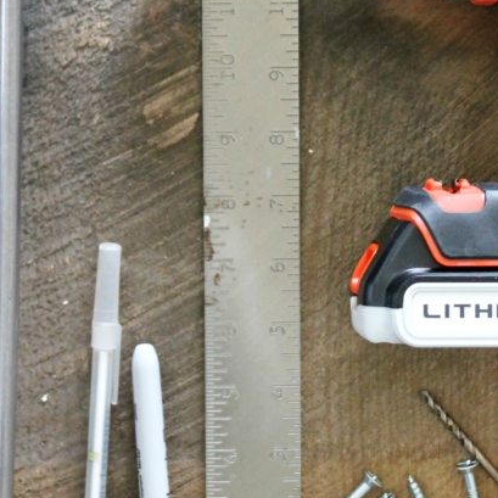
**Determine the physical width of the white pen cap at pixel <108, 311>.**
0.9 centimeters

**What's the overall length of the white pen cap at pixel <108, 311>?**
6.5 centimeters

